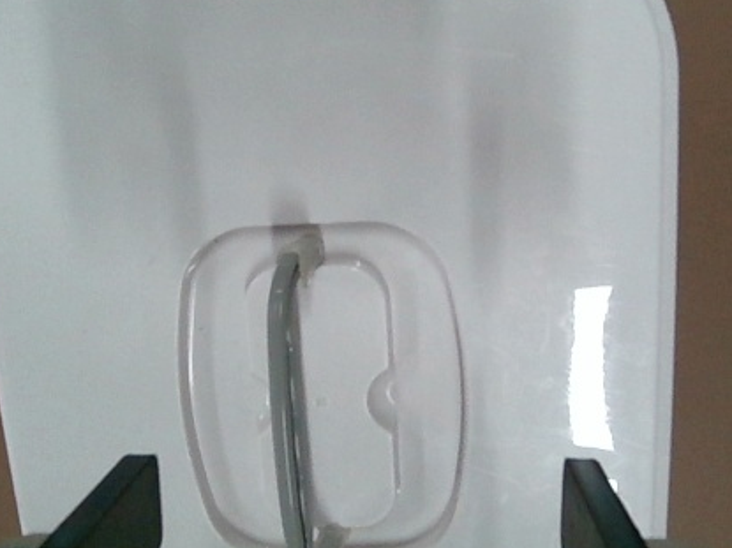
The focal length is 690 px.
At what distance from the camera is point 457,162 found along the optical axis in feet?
0.70

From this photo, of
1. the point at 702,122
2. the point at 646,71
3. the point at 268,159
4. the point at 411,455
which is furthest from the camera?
the point at 702,122

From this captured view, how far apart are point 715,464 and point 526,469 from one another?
21.3 cm

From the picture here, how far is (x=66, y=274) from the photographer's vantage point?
0.787 feet

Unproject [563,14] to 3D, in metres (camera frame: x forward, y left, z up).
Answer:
(0.197, -0.059, 0.078)

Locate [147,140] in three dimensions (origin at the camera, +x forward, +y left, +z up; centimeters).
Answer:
(22.4, 7.1, 4.4)

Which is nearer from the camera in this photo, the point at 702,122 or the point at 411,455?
the point at 411,455

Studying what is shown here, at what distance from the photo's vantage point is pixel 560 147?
0.21 meters

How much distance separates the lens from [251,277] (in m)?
0.23

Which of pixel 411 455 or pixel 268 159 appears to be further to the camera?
pixel 411 455

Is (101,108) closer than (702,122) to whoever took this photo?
Yes

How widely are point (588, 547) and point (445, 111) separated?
13.1cm

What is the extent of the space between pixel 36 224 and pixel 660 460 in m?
0.23

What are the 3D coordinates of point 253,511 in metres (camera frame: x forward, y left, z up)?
(0.258, 0.041, -0.087)

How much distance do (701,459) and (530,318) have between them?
234 mm

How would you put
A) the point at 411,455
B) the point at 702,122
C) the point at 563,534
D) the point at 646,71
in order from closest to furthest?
the point at 563,534
the point at 646,71
the point at 411,455
the point at 702,122

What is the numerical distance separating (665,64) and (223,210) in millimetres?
147

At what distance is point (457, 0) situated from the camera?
20.0cm

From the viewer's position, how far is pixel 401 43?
8.08 inches

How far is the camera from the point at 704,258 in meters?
0.36

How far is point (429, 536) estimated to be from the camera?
0.817 ft

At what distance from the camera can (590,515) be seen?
0.415 ft

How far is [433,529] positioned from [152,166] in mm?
159
